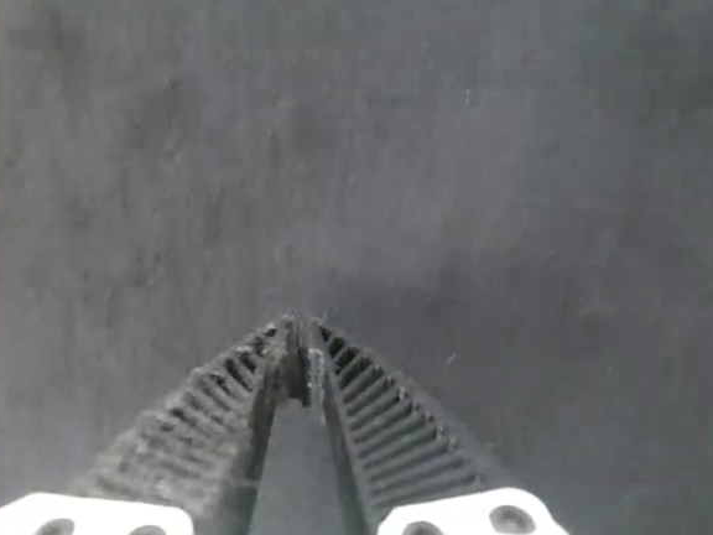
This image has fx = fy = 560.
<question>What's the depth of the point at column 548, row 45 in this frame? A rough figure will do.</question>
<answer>I'd estimate 6 in.</answer>
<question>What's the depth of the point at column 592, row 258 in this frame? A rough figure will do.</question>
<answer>I'd estimate 6 in.</answer>
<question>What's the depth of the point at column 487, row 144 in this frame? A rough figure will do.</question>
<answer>I'd estimate 6 in.</answer>
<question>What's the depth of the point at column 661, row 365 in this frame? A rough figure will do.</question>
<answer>I'd estimate 6 in.</answer>
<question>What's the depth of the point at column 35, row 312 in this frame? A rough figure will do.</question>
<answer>I'd estimate 5 in.</answer>
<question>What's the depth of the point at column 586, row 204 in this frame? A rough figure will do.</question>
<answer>I'd estimate 6 in.</answer>
